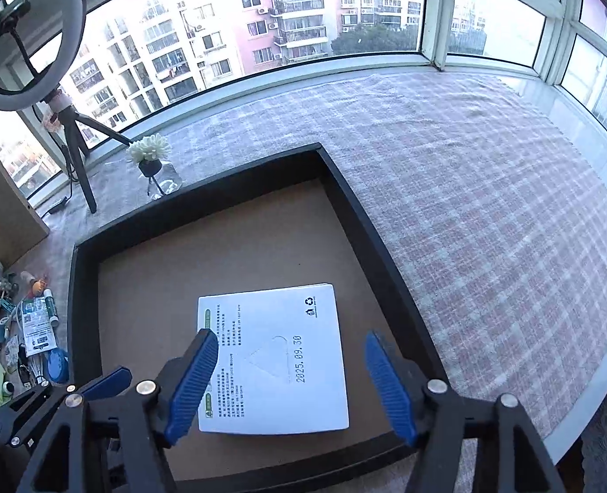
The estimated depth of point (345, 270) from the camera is 0.271 meters.
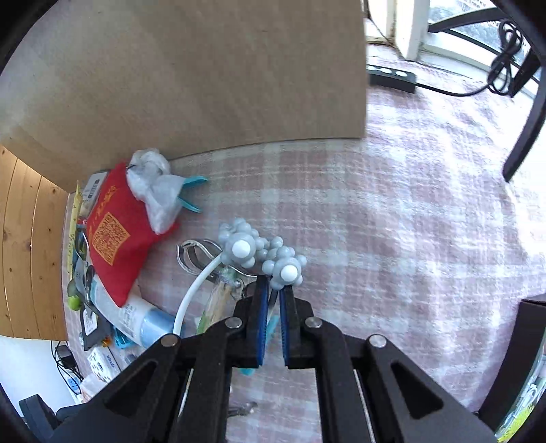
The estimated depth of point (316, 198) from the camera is 0.140 meters.
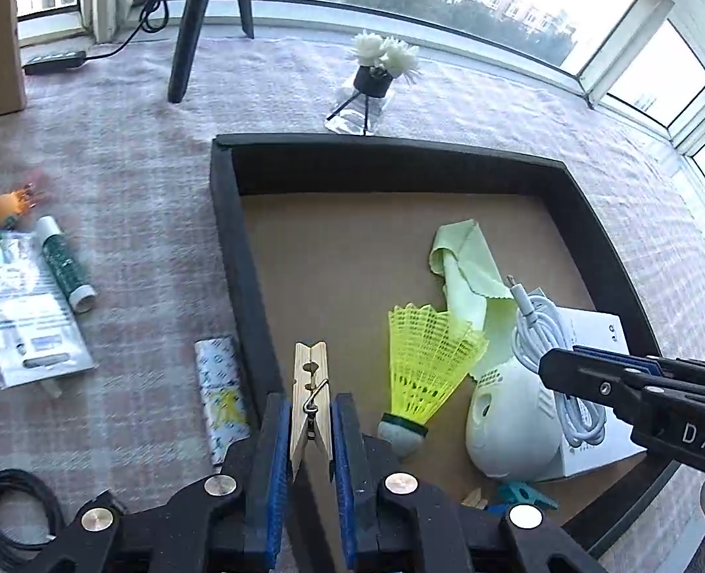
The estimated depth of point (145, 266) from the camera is 0.219 meters.
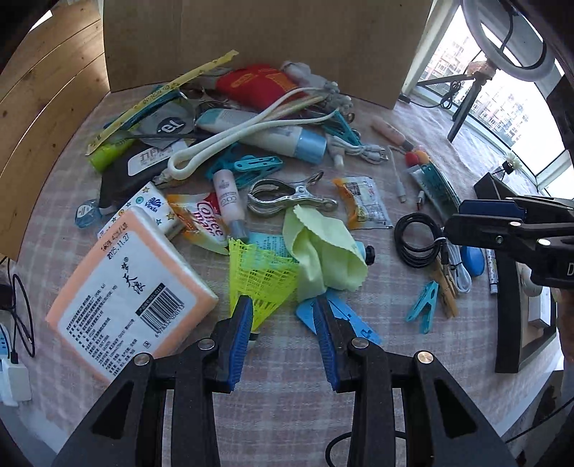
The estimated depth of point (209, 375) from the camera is 0.063 meters.
